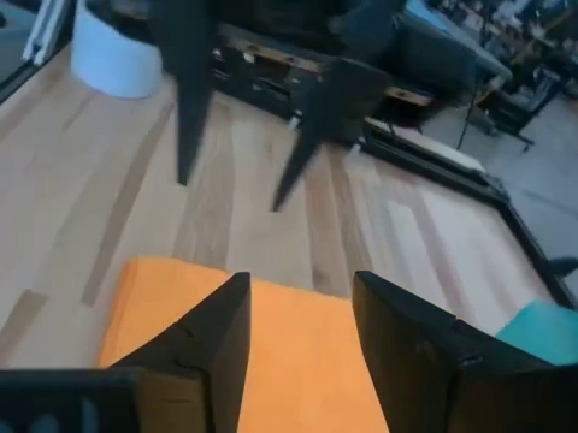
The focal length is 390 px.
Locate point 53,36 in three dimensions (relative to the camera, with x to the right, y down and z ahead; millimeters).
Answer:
(-257, -196, 408)

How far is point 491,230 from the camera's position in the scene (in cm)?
64.6

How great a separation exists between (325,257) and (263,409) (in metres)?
0.17

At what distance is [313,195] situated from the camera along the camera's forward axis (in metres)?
0.47

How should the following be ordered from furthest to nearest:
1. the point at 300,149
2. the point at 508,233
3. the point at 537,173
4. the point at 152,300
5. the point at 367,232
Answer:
the point at 537,173, the point at 508,233, the point at 367,232, the point at 152,300, the point at 300,149

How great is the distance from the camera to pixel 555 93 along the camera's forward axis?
4394 millimetres

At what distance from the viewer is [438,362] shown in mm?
65

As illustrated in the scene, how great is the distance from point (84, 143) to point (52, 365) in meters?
0.21

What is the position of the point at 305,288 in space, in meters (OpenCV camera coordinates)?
(0.014, 0.065, 0.357)

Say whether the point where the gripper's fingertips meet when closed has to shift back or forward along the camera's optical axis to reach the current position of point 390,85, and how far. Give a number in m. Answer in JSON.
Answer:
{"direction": "forward", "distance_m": 0.093}

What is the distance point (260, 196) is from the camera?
42.0 centimetres

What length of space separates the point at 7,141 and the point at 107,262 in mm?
144

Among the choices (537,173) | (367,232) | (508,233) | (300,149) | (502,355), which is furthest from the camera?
(537,173)

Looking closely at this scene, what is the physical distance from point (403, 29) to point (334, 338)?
9.46 inches

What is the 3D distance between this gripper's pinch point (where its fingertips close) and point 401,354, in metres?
0.04

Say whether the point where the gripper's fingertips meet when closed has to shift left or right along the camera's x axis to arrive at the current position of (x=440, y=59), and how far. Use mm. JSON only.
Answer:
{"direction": "right", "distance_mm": 69}

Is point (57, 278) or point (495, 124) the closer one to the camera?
point (57, 278)

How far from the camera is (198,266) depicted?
0.32m

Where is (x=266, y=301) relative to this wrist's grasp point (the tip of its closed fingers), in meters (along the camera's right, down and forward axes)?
(-0.023, 0.052, 0.215)

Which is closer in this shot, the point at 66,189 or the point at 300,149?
the point at 300,149

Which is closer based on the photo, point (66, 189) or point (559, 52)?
point (66, 189)

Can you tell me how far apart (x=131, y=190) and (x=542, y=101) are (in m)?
5.15

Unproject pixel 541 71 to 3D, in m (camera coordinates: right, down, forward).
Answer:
(2.691, -1.554, 4.334)

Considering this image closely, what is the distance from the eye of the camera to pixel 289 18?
0.19 m

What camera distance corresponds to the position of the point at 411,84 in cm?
20.4

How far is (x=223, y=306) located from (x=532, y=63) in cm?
521.3

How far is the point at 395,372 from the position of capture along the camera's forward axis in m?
0.08
